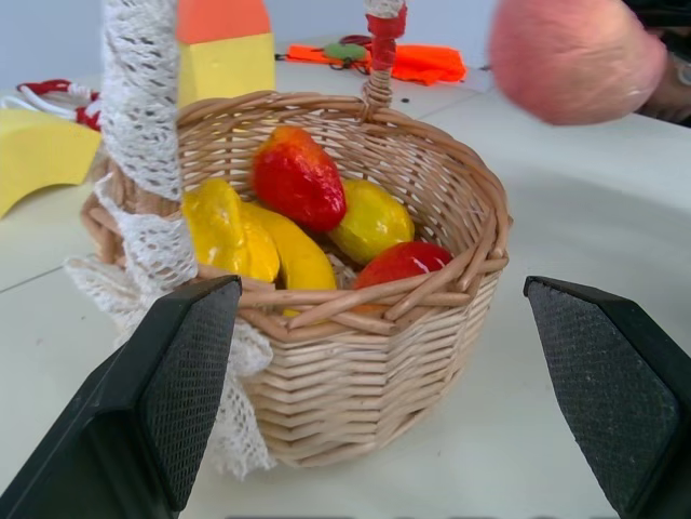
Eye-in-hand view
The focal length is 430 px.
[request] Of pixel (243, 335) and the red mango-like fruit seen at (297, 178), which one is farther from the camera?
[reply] The red mango-like fruit seen at (297, 178).
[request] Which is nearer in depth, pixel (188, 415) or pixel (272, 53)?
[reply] Pixel (188, 415).
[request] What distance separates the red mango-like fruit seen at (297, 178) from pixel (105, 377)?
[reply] 0.205 metres.
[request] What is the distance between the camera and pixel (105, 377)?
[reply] 0.061 metres.
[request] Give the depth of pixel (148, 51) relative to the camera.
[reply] 0.094 metres.
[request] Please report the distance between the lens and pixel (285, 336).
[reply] 0.131 metres.
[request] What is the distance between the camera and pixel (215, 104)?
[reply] 0.244 metres.
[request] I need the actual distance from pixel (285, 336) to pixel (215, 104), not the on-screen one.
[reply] 0.170 metres.
